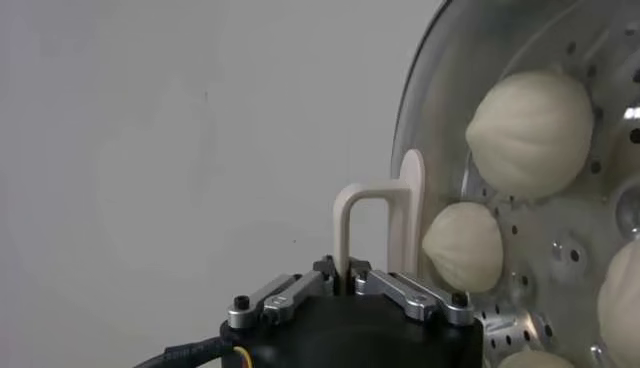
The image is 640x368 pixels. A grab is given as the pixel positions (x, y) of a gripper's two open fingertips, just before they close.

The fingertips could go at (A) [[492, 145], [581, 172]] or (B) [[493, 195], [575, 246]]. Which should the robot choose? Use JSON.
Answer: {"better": "A", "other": "misses"}

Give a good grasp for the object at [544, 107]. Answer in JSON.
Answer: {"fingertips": [[521, 207], [534, 61]]}

